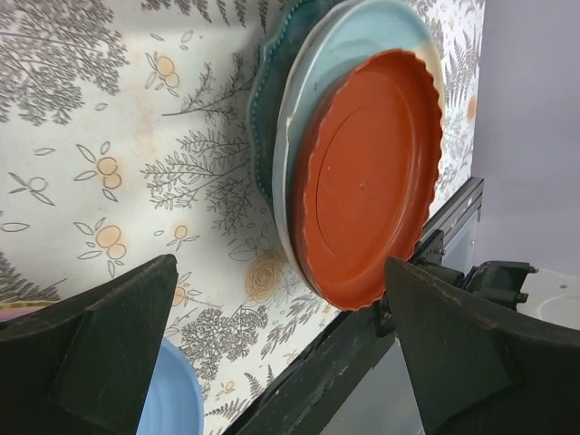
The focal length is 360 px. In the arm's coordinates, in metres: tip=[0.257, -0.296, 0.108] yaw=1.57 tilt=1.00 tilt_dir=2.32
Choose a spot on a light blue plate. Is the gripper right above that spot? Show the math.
Light blue plate: pixel (174, 402)
Spot straight below the gripper: (164, 224)
Gap right in the image ≈ -0.025 m, ignoring height (the point only appears right of the landing spot because of the viewpoint)
Gap up in the image ≈ -0.087 m
Image right, in the arm's axes = (cos(yaw), sin(yaw)) = (cos(1.57), sin(1.57)) = (0.001, 1.000)
Image up, in the arm's axes = (-sin(yaw), cos(yaw)) = (-1.000, 0.001)
Move = gap right * image right + gap up * image up = -0.025 * (0.001, 1.000) + (-0.087) * (-1.000, 0.001) = (0.087, -0.025) m
New position = tip + move = (0.257, -0.296) + (0.087, -0.025) = (0.344, -0.321) m
Distance to move = sqrt(0.087^2 + (-0.025)^2) = 0.091 m
Lined up (within 0.02 m)? 0.091 >= 0.02, so no
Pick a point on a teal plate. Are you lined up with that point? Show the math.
Teal plate: pixel (301, 15)
Spot straight below the gripper: (164, 224)
Gap right in the image ≈ 0.084 m
Gap up in the image ≈ 0.120 m
Image right, in the arm's axes = (cos(yaw), sin(yaw)) = (cos(1.57), sin(1.57)) = (0.001, 1.000)
Image up, in the arm's axes = (-sin(yaw), cos(yaw)) = (-1.000, 0.001)
Move = gap right * image right + gap up * image up = 0.084 * (0.001, 1.000) + 0.120 * (-1.000, 0.001) = (-0.120, 0.084) m
New position = tip + move = (0.257, -0.296) + (-0.120, 0.084) = (0.137, -0.212) m
Distance to move = sqrt((-0.120)^2 + 0.084^2) = 0.146 m
Lined up (within 0.02 m)? 0.146 >= 0.02, so no
